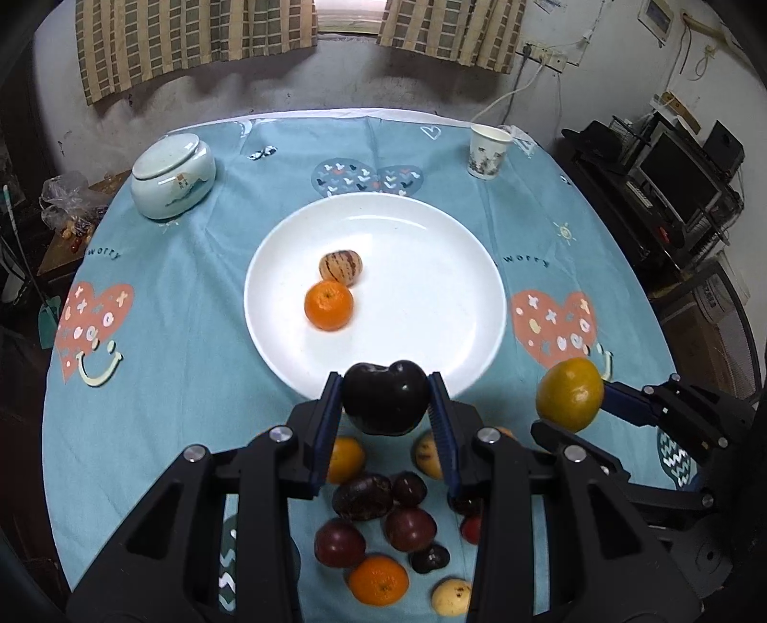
Query: how far and which way, in camera directions (left/right, up/down, forward/back), is the white plate at x=432, y=269 from the dark plum at x=385, y=403? Use centimeters.
Result: Right: 5.4 centimeters, up: 7.6 centimeters, forward: 22.2 centimeters
Query: With the dark plum as the destination, does the striped tan fruit at x=341, y=266 travel closer to the camera or farther from the camera?
Result: Closer
Query: Using the dark plum as the origin, is the striped tan fruit at x=341, y=266 up or down along the image's vertical axis?
Result: Up
Query: Would you say the striped tan fruit at x=341, y=266 is wider than 6.3 centimeters? Answer yes or no.
Result: No
